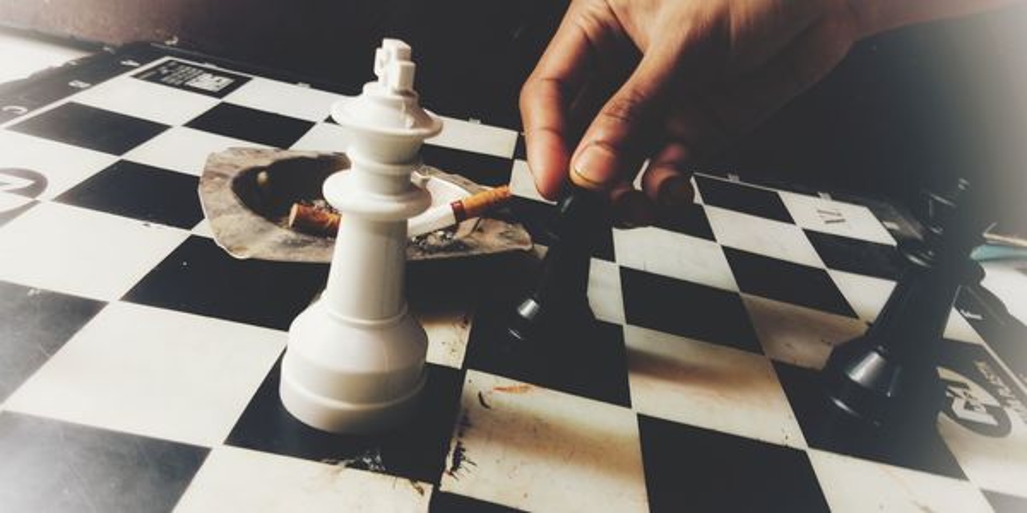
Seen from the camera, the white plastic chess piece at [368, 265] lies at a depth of 20.8cm.
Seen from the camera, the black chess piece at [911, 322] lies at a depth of 26.1cm.
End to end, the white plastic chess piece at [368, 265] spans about 9.5cm.
